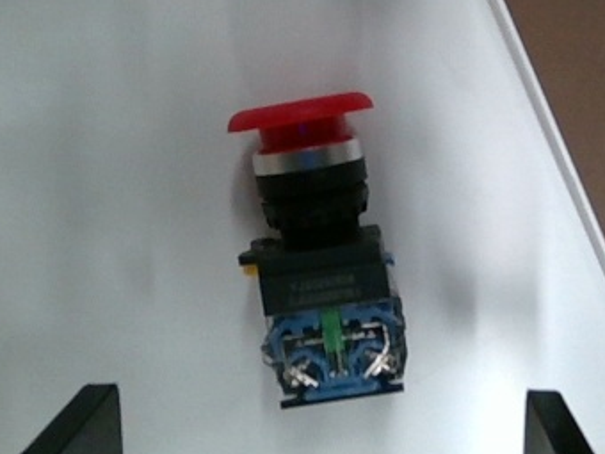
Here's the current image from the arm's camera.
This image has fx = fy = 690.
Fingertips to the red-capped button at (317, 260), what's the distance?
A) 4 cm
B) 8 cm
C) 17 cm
A)
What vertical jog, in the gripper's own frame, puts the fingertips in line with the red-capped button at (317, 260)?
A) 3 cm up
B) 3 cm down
A)
